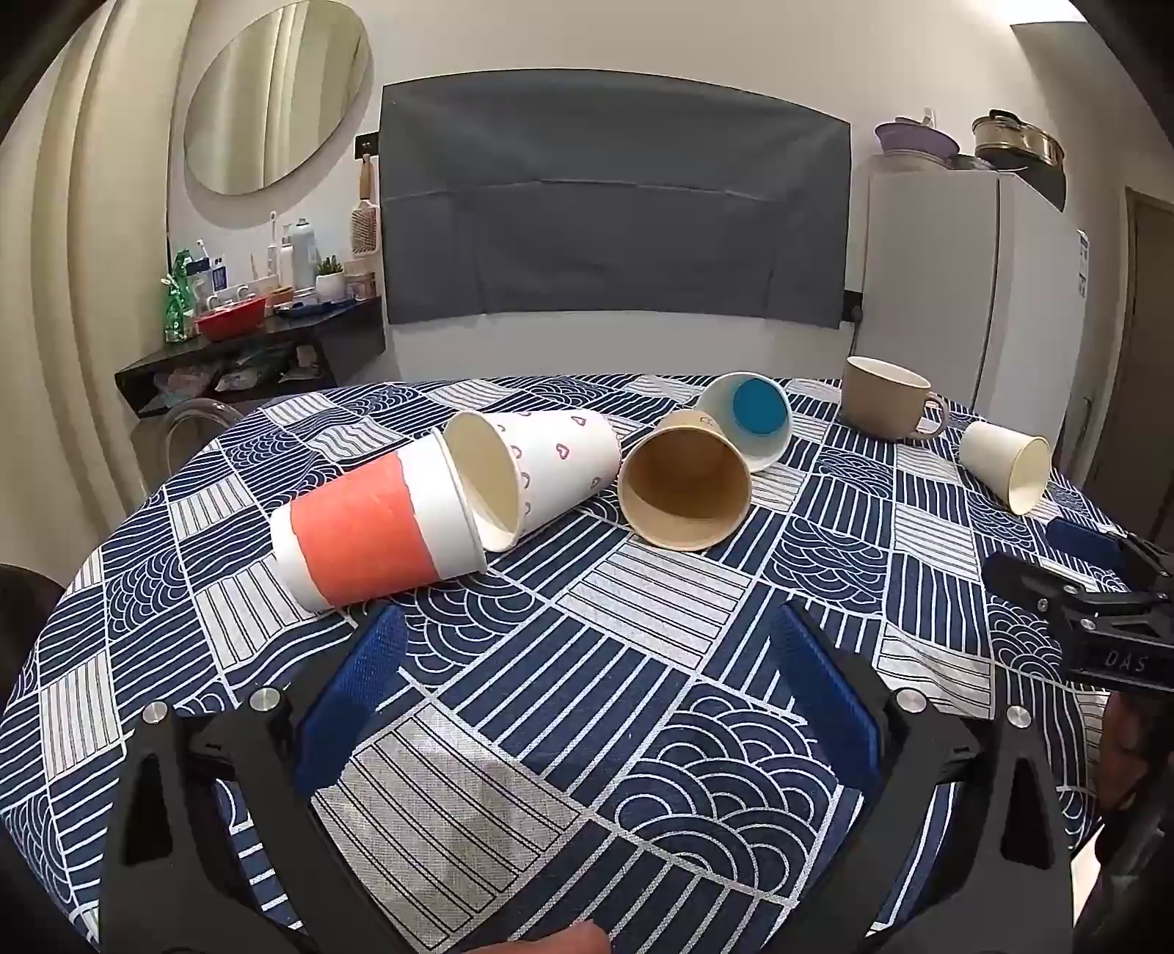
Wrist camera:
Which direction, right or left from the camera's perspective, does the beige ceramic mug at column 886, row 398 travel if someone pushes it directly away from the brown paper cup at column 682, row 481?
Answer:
Right
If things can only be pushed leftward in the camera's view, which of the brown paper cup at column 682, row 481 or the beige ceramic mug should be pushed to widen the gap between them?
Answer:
The brown paper cup
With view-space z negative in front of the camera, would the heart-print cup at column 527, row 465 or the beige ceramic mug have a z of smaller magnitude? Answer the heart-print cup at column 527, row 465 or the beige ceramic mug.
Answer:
The heart-print cup
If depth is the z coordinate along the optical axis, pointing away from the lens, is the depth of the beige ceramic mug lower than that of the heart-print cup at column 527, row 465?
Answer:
No
